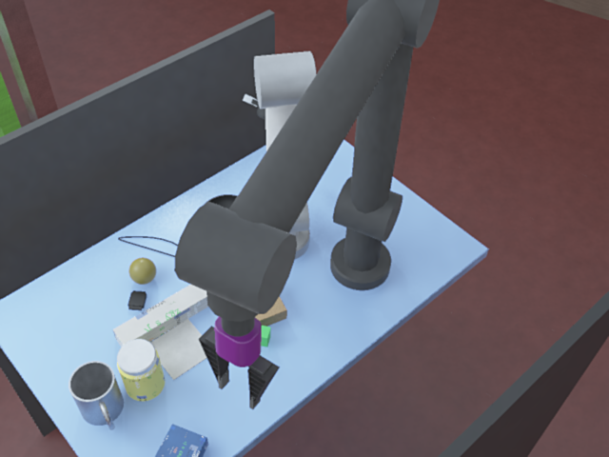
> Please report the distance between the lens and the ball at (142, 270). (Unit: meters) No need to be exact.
1.4m
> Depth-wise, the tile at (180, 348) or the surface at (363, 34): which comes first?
The surface at (363, 34)
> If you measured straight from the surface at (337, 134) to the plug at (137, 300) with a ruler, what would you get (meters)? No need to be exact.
0.7m
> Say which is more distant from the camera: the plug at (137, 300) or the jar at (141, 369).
The plug
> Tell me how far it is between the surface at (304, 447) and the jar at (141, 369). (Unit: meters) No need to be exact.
1.1m
